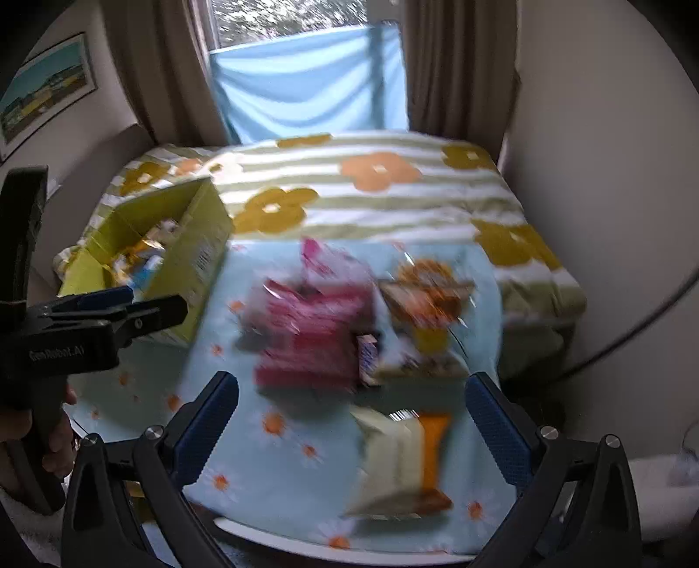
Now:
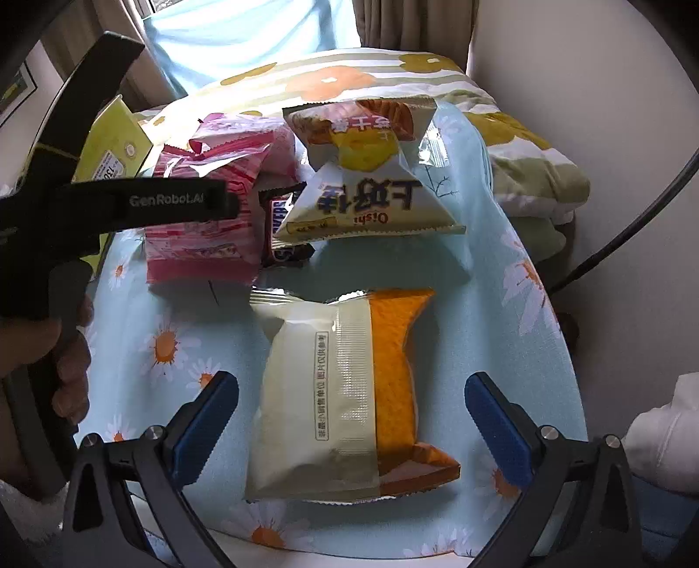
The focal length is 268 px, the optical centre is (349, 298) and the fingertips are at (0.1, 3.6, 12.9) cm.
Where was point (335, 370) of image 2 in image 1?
[405, 456]
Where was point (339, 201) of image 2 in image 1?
[412, 366]
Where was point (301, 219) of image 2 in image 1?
[389, 372]
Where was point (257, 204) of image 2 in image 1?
[349, 340]
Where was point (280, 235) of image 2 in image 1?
[373, 375]
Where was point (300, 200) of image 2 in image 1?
[389, 359]
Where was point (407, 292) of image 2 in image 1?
[437, 415]
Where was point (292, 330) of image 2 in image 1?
[385, 436]
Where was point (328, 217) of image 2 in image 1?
[404, 373]
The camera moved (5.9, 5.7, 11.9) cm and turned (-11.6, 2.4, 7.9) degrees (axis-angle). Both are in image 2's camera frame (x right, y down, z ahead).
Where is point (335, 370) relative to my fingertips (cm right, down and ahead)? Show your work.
Same point in image 1: (405, 456)
Lens distortion: too large to triangulate
Depth by eye ≈ 9.9 cm
Right of the camera = (x - centre x) * depth / focal length = (335 - 349) * 9.9 / 268 = -0.5 cm
Down from the camera = (y - centre y) * depth / focal length = (370 - 298) * 9.9 / 268 = 2.7 cm
From the fingertips = (right, down, depth) - fingertips = (-0.5, 2.7, 9.9) - (0.1, 3.6, 12.9) = (-0.6, -0.9, -3.0) cm
Would closing now pinch that exact spot? maybe
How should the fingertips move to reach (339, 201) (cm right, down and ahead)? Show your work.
Same point in image 1: (412, 366)
Lens distortion: too large to triangulate
Depth by eye ≈ 13.4 cm
Right of the camera ≈ -0.5 cm
Down from the camera ≈ -5.1 cm
From the fingertips = (right, down, depth) - fingertips = (-0.5, -5.1, 13.4) - (0.1, 3.6, 12.9) = (-0.6, -8.7, 0.5) cm
Would closing now pinch that exact spot? no
